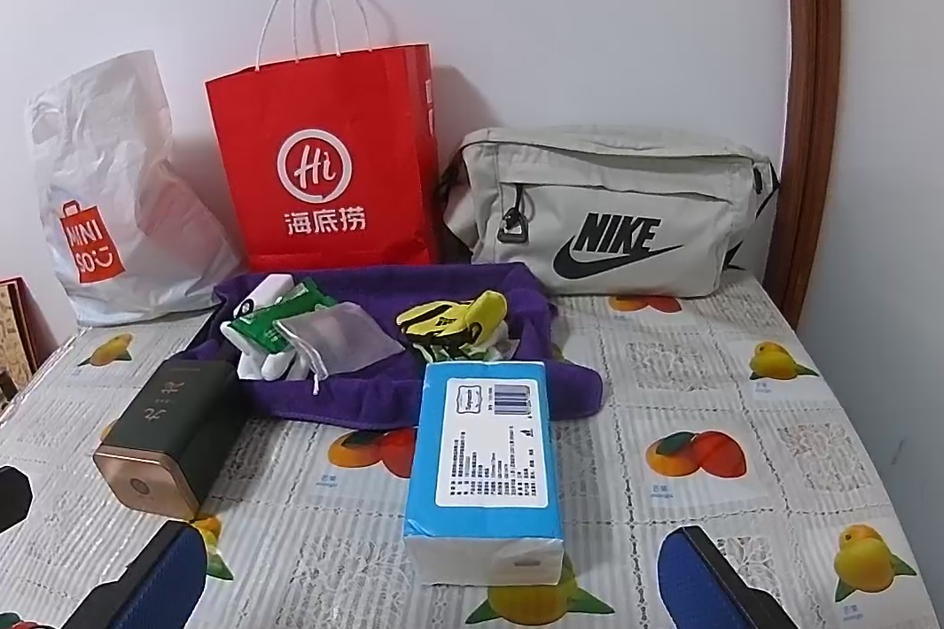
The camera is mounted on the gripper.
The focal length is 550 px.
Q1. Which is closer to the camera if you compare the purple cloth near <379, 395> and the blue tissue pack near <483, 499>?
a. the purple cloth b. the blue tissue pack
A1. b

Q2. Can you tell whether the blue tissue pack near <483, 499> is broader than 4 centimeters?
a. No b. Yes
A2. b

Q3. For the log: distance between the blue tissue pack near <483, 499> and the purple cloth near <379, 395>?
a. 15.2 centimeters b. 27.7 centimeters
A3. a

